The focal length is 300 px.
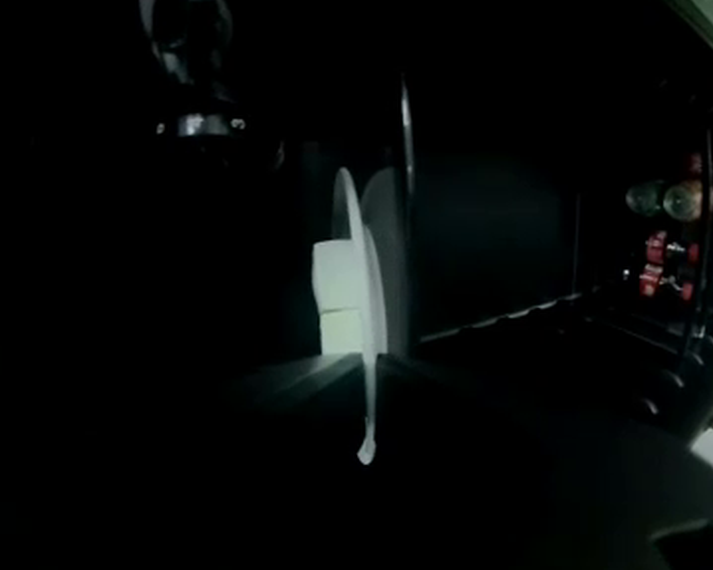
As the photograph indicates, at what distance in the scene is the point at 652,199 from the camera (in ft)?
0.949

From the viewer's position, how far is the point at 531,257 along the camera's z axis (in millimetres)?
371

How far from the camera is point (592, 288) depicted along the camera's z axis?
16.68 inches

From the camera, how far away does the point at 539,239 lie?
365 millimetres
